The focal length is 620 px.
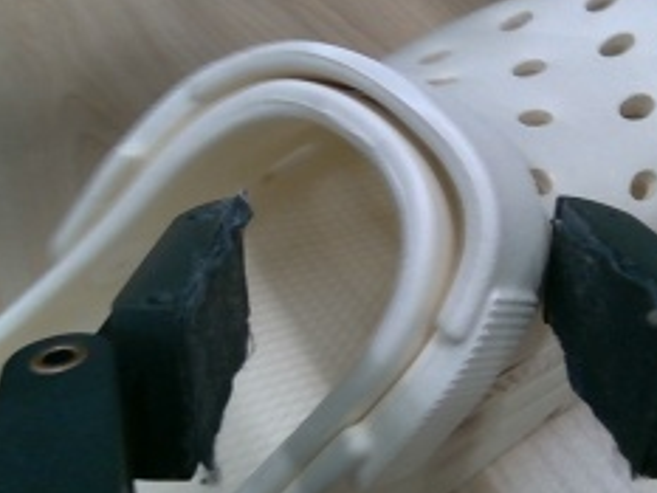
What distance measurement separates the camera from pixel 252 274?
20.3 centimetres

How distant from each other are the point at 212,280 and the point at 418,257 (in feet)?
0.10

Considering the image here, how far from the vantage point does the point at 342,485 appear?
11.6cm

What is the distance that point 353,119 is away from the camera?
103 mm

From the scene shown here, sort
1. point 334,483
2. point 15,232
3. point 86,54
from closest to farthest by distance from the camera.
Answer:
point 334,483 → point 15,232 → point 86,54

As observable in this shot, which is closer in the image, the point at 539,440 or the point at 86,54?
the point at 539,440

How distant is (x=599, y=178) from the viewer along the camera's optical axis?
0.12 meters

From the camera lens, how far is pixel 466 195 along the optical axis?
0.09m

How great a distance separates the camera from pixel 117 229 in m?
0.16

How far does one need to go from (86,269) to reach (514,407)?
4.54 inches

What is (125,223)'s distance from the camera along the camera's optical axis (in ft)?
0.53

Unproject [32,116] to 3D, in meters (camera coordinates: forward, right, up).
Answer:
(0.265, -0.127, 0.056)

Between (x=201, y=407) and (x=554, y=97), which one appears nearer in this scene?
(x=201, y=407)

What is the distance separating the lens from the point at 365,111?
0.340 feet

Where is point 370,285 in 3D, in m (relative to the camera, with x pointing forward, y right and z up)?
(0.192, 0.013, -0.012)

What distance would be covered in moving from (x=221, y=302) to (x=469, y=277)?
0.04 m

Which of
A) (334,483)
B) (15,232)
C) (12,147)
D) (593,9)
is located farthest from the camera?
(12,147)

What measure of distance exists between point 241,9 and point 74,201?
11.6 cm

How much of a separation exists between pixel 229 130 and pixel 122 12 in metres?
0.20

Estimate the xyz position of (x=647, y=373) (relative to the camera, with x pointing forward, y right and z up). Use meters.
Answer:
(0.073, 0.038, -0.015)

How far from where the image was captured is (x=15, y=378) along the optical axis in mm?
65

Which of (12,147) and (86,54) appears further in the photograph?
(86,54)

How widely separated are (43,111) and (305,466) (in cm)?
21.8
